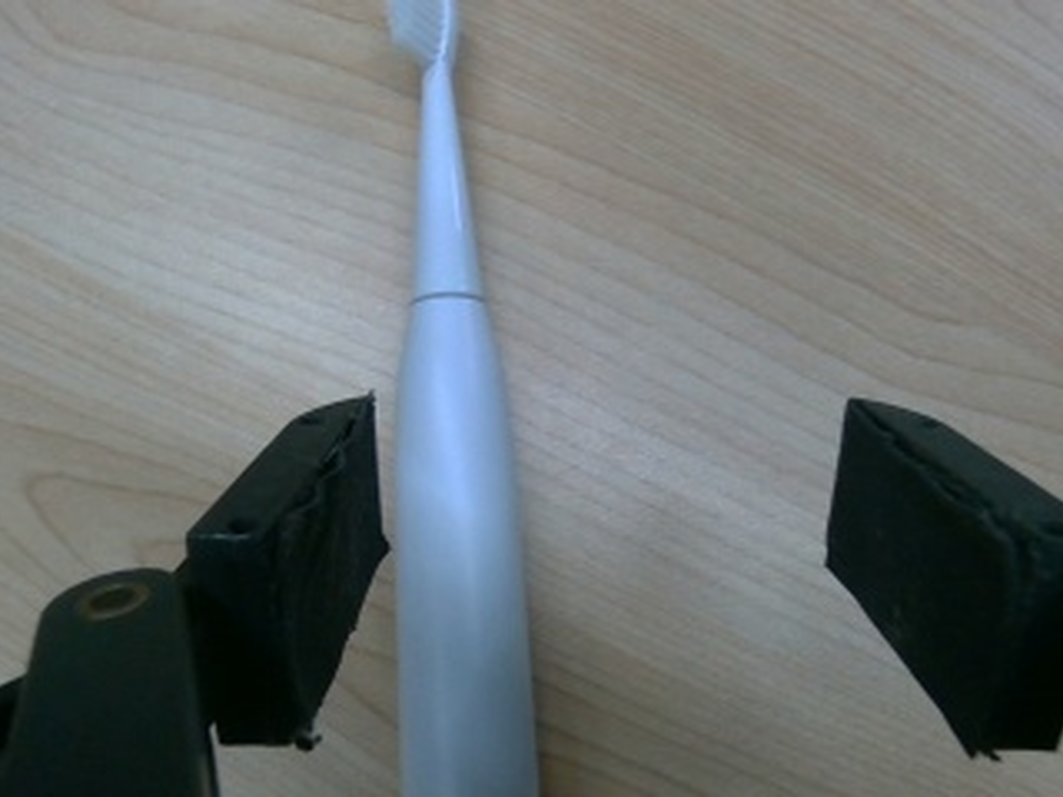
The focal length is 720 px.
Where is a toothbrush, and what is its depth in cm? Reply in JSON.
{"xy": [456, 499], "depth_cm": 13.8}
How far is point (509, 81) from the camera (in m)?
0.18
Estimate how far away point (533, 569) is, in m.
0.15
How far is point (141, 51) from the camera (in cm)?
17.4
